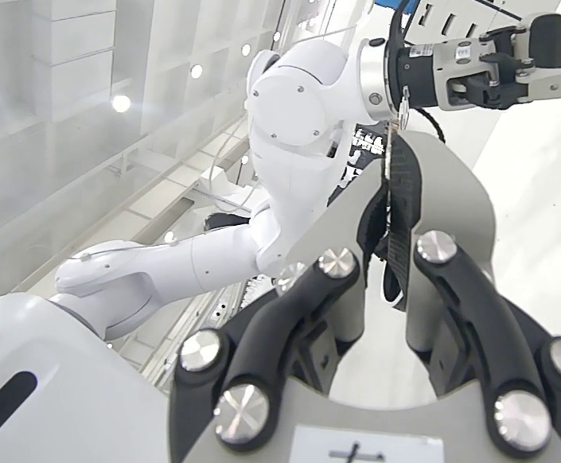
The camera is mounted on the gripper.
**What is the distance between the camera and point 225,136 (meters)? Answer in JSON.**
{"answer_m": 6.08}

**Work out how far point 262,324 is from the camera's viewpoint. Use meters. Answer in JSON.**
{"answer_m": 0.08}

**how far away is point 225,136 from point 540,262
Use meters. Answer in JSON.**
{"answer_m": 6.07}

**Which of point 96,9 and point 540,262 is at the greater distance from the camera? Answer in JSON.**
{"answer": "point 96,9"}

